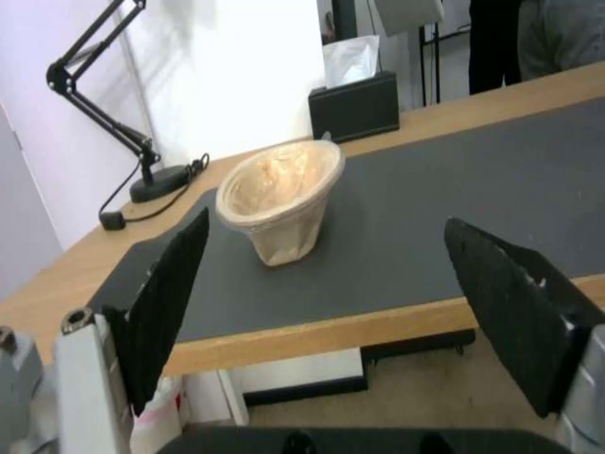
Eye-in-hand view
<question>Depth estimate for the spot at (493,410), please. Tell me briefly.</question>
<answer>The scene depth at the spot at (493,410) is 99.0 cm.</answer>
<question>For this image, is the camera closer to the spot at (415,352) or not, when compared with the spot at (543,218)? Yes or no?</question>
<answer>no</answer>
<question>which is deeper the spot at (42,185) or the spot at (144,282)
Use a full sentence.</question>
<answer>Between the spot at (42,185) and the spot at (144,282), the object deeper in the scene is the spot at (42,185).</answer>
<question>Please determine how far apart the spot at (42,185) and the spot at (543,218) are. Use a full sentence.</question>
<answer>The actual distance between the spot at (42,185) and the spot at (543,218) is close to 122.9 cm.</answer>
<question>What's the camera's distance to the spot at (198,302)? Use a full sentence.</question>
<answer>The spot at (198,302) has a depth from the camera of 33.9 cm.</answer>
